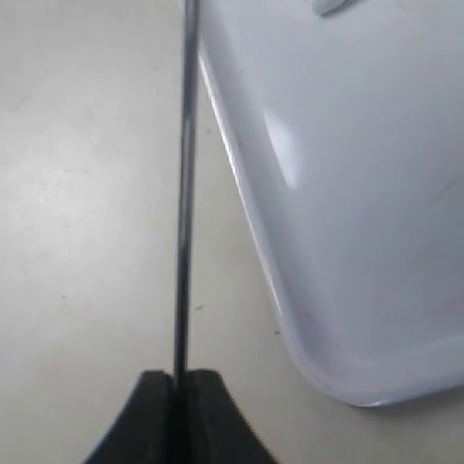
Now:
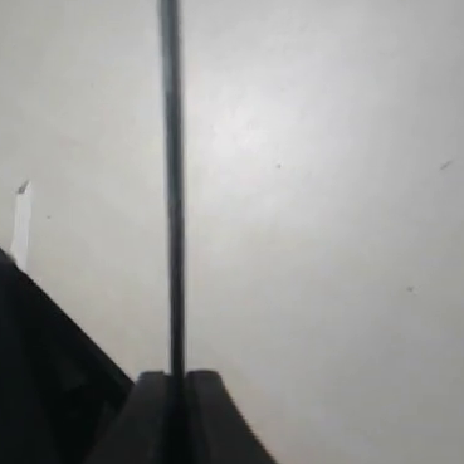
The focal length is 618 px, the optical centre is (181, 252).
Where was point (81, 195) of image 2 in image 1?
out of view
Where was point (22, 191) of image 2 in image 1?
out of view
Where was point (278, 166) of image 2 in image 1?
[63, 297]
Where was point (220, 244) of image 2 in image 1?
[9, 371]
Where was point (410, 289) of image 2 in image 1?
hidden
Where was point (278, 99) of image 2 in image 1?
[63, 235]
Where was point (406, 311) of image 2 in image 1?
hidden
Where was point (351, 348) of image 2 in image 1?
out of view
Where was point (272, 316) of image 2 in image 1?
[58, 443]
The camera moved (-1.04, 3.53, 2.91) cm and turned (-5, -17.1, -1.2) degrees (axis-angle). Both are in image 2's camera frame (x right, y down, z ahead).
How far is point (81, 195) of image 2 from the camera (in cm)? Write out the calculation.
In image 1: out of view, so can't triangulate
Depth ≈ 39.5 cm
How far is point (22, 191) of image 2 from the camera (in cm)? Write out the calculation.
In image 1: out of view, so can't triangulate
Depth ≈ 44.4 cm
